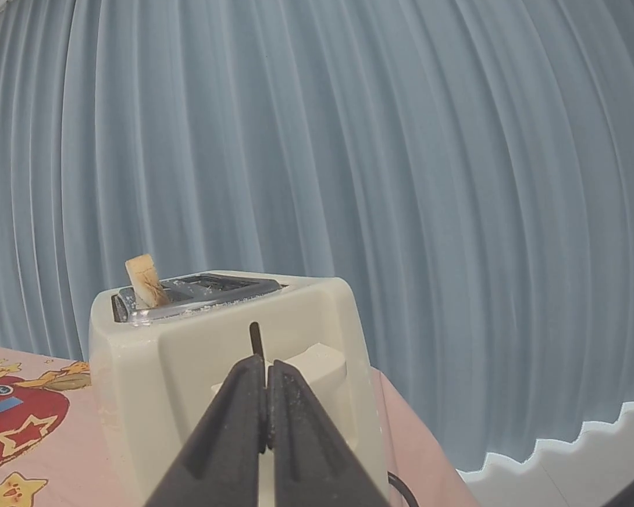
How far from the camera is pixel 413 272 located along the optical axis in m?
0.86

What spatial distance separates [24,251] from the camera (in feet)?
3.34

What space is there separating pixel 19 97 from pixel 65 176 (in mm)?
709

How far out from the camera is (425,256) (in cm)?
86.5

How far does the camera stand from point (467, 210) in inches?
32.07

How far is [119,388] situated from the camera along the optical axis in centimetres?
8.5

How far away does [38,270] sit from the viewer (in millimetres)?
1004

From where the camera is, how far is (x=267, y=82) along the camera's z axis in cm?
82.8

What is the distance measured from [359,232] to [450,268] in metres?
0.28

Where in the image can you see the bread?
(144, 281)

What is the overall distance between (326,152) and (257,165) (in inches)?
7.85

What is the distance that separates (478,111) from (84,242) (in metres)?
1.41

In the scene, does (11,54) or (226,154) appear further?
(11,54)

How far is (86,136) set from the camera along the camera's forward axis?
91.7 cm

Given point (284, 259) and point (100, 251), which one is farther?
point (100, 251)

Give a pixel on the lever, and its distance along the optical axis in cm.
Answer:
(319, 366), 12.5 cm

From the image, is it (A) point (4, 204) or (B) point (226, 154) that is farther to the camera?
(A) point (4, 204)

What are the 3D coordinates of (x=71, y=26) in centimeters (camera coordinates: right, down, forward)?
(-113.0, -104.3, 86.9)

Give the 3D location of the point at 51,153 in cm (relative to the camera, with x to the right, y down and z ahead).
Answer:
(-112.5, -39.9, 93.7)
